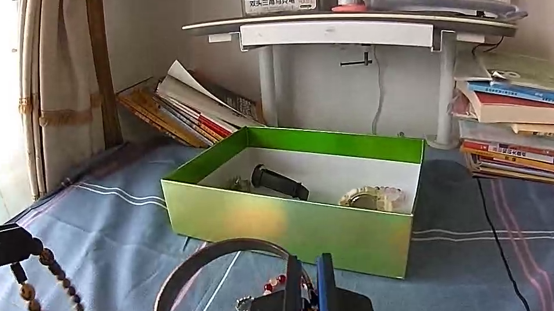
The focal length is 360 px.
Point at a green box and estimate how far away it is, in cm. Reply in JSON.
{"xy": [366, 241], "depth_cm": 31.9}
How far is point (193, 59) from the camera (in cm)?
76.4
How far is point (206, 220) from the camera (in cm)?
37.9
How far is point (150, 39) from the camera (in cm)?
73.9
